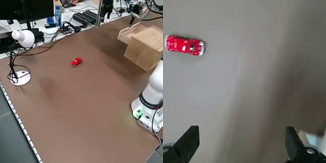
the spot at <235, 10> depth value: 0.406 m
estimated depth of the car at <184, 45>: 0.407 m
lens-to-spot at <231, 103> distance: 0.479 m
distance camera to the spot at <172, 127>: 0.527 m
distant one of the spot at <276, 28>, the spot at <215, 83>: The spot at <215, 83>
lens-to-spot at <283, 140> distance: 0.493 m
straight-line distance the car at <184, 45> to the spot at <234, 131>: 0.312 m
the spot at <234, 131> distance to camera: 0.504 m
